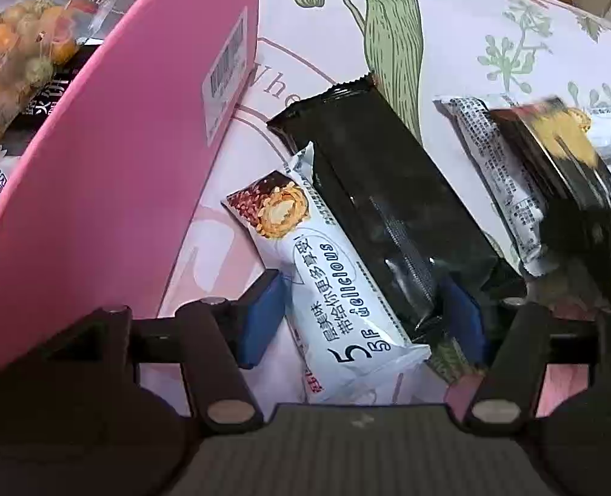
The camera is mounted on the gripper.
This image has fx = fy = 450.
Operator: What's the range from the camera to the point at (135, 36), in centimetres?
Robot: 9.2 centimetres
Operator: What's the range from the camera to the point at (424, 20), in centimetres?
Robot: 25.7 centimetres
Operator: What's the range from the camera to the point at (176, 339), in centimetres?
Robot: 9.5 centimetres
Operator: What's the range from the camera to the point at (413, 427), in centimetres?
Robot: 6.2 centimetres
